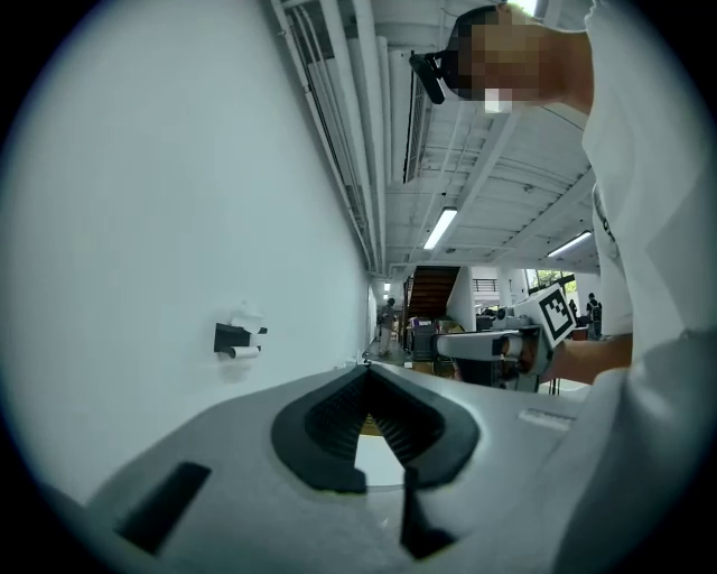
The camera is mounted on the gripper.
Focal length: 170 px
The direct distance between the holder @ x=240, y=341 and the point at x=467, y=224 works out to 11.6 ft.
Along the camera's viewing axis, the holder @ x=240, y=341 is 1.8 ft out.
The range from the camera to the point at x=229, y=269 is 1.7 ft.
